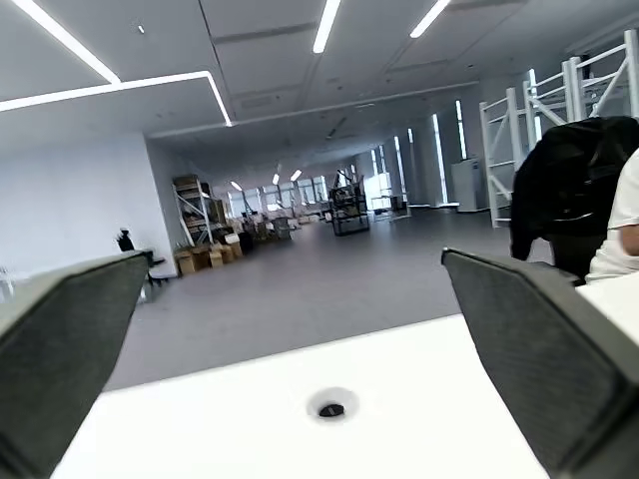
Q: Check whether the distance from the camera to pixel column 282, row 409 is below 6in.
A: no
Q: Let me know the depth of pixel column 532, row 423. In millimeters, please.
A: 64mm
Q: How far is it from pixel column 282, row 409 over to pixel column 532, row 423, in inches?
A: 13.5in
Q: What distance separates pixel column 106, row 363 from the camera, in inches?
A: 2.9in
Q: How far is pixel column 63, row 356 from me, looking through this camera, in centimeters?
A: 6.0cm
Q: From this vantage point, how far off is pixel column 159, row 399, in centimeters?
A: 41.6cm
